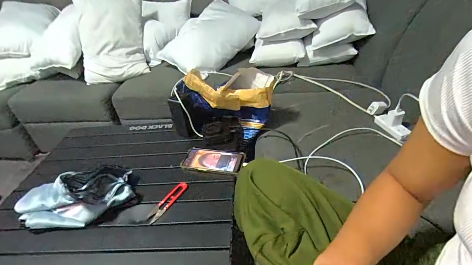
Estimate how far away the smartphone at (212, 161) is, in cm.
69.6
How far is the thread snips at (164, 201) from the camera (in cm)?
60.0
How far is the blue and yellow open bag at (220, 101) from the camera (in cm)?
81.9
